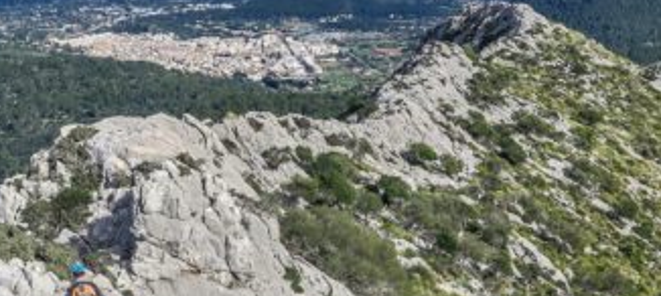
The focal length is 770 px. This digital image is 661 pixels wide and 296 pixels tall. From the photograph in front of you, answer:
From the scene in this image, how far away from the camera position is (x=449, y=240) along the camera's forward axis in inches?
2065

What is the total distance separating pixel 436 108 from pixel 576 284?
28.7 meters

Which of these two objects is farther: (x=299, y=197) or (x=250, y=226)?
(x=299, y=197)

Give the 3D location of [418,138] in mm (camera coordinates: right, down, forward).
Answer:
(8152, -790, 71695)

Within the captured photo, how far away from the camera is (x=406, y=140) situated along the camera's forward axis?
70446 millimetres

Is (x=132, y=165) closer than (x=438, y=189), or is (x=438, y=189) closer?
(x=132, y=165)

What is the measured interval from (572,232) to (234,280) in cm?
3745

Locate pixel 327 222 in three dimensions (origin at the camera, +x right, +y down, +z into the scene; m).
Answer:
(-0.20, 4.43, 45.45)

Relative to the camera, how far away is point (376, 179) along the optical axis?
60.6 m

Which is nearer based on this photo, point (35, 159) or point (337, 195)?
point (35, 159)

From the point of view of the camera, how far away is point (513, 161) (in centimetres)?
7577

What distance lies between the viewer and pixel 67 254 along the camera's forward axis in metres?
31.9

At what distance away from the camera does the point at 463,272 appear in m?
51.1

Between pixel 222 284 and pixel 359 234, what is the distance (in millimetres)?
13460

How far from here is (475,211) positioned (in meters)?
59.9

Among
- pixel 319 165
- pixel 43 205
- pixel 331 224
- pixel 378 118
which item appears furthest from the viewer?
pixel 378 118

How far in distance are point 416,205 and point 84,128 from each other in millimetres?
25104

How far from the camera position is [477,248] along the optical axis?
5315 cm

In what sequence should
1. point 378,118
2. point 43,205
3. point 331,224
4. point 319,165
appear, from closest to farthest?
1. point 43,205
2. point 331,224
3. point 319,165
4. point 378,118

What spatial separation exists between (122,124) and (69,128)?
2.94 metres

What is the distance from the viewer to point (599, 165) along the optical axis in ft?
263

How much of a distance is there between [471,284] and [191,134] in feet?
67.4

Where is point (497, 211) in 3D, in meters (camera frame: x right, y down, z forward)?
(13.30, 5.13, 61.32)
